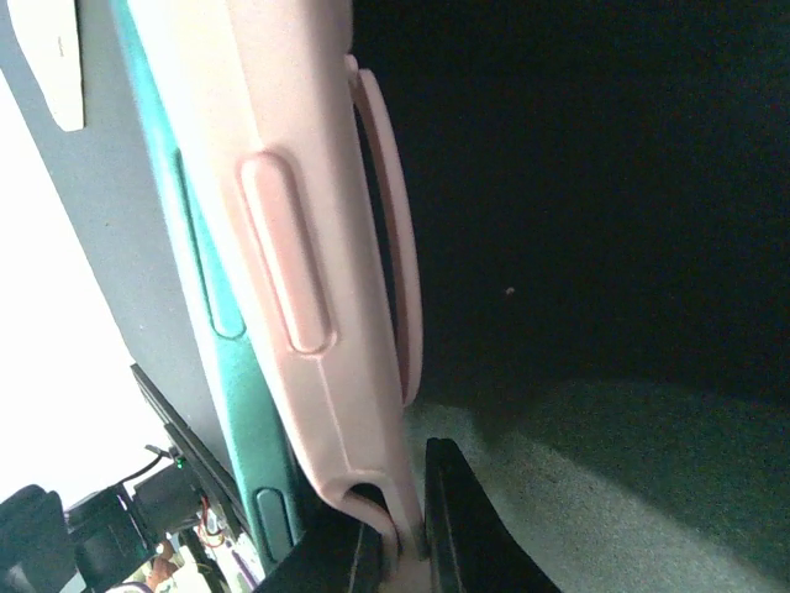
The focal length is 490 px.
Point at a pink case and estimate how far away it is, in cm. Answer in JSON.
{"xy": [284, 222], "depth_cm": 4.6}
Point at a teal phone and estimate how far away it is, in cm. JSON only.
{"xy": [209, 272], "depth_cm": 5.8}
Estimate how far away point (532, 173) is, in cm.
7.1
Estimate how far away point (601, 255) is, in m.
0.07
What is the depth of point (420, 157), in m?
0.09
